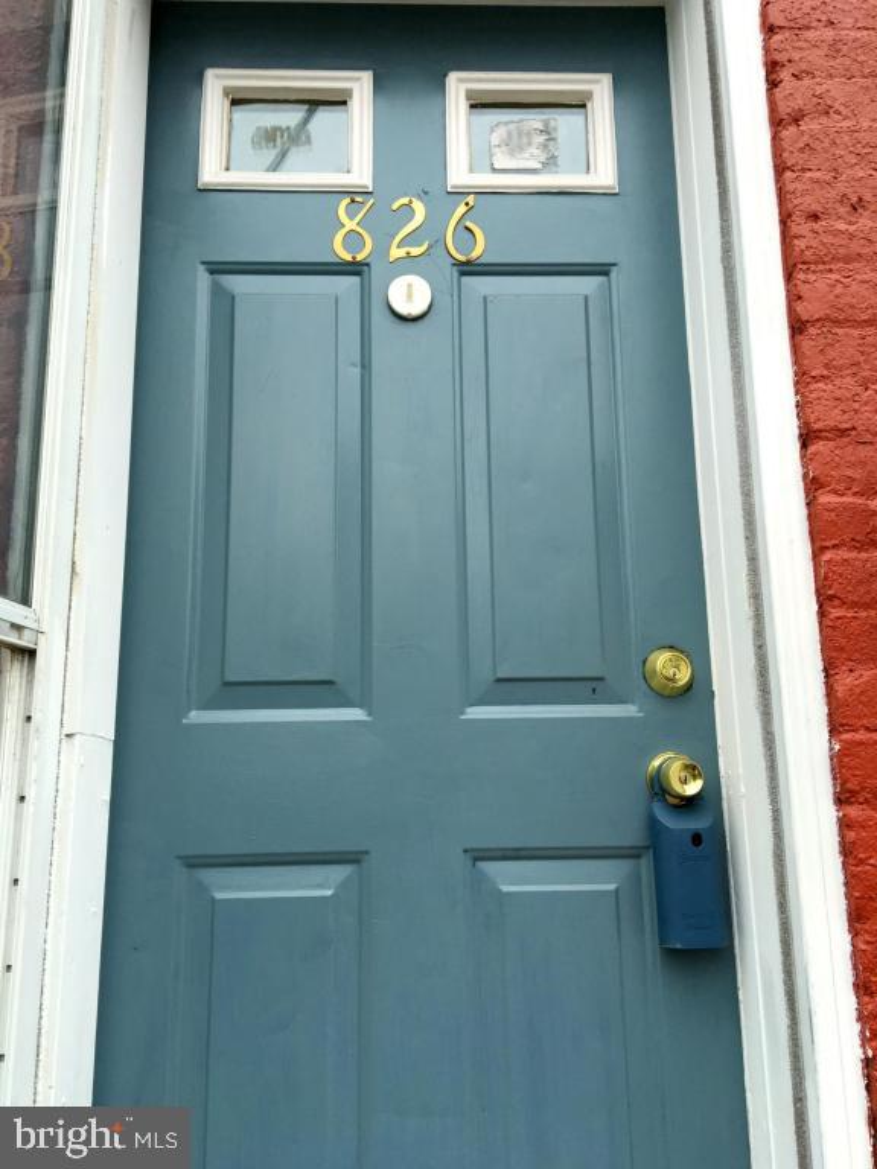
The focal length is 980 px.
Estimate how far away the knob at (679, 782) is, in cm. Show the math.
Opposite edges: (646, 778), (704, 778)
Actual size ≈ 7.4 cm
Size in the image = 704 − 646 = 58 px
Depth = focal length × actual size / size in the image = 980 × 7.4 / 58 = 125.0 cm
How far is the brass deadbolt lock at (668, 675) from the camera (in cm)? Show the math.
Opposite edges: (642, 671), (694, 671)
Actual size ≈ 6.8 cm
Size in the image = 694 − 642 = 52 px
Depth = focal length × actual size / size in the image = 980 × 6.8 / 52 = 128.2 cm
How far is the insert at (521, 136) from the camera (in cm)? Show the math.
Opposite edges: (470, 140), (587, 140)
Actual size ≈ 17.6 cm
Size in the image = 587 − 470 = 117 px
Depth = focal length × actual size / size in the image = 980 × 17.6 / 117 = 147.4 cm
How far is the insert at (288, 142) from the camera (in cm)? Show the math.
Opposite edges: (229, 137), (349, 138)
Actual size ≈ 17.8 cm
Size in the image = √((349 − 229)² + (138 − 137)²) = 120 px
Depth = focal length × actual size / size in the image = 980 × 17.8 / 120 = 145.4 cm
